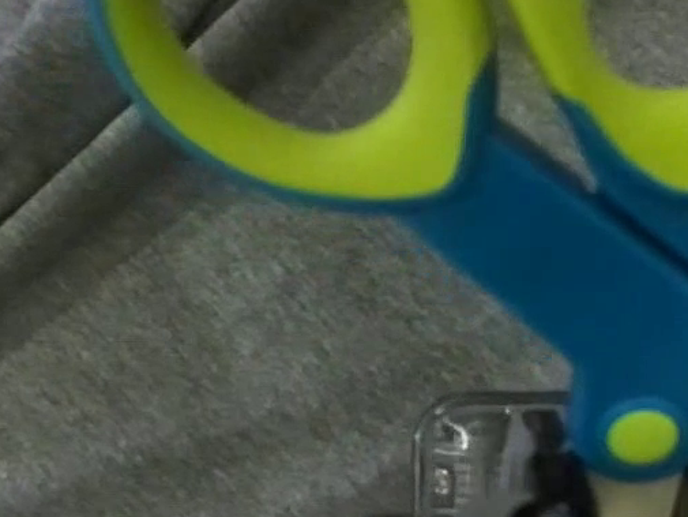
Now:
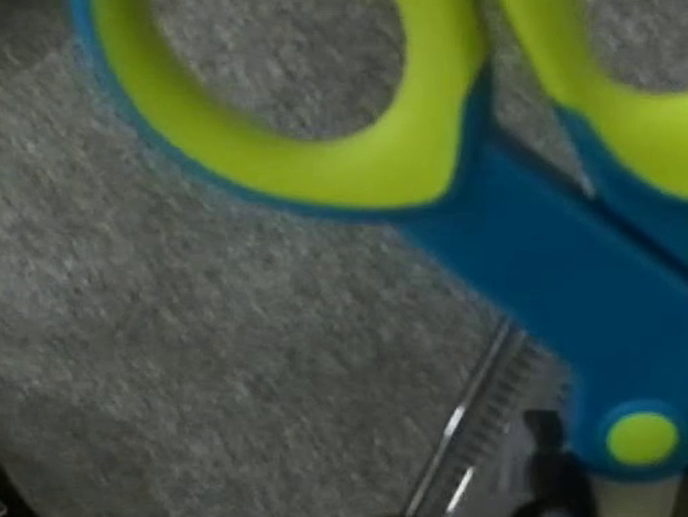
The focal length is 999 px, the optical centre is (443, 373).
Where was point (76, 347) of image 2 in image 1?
out of view
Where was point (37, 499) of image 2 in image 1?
out of view
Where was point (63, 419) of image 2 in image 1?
out of view
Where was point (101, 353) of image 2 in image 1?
out of view
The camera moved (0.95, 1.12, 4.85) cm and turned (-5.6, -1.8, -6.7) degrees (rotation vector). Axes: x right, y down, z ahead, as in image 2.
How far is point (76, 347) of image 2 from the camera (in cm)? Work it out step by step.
Same point in image 1: out of view, so can't triangulate
Depth ≈ 24.1 cm
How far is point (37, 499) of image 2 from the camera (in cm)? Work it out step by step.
Same point in image 1: out of view, so can't triangulate
Depth ≈ 24.8 cm
